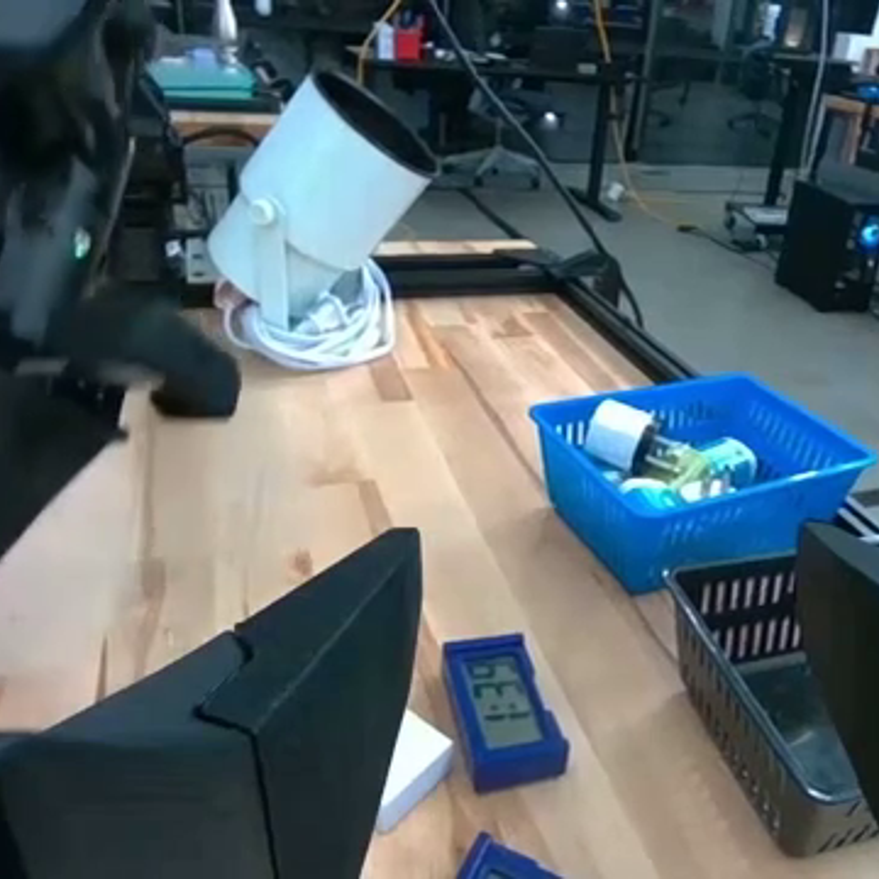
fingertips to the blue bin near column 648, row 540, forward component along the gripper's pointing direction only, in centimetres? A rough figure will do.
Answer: 23
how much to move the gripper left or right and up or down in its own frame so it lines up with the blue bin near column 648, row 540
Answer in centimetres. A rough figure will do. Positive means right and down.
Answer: +3, +12
